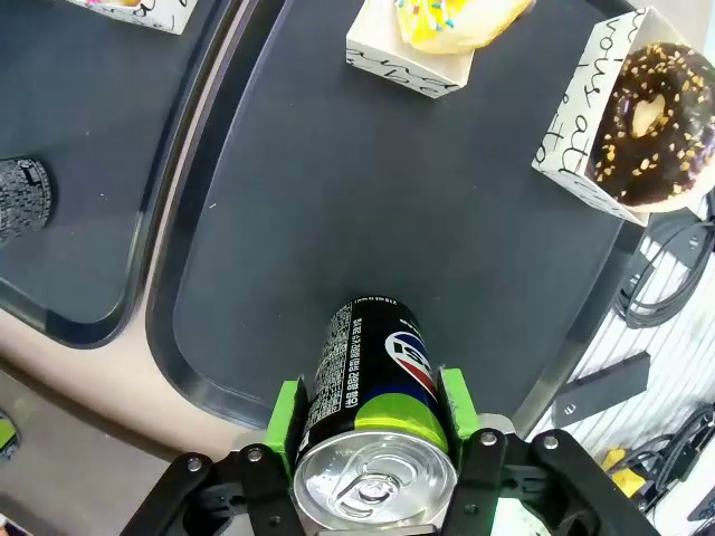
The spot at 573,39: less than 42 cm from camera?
yes

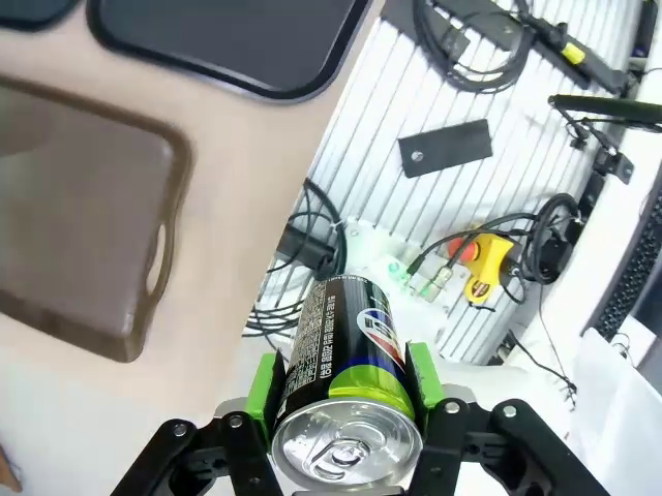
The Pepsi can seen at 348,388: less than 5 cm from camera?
no

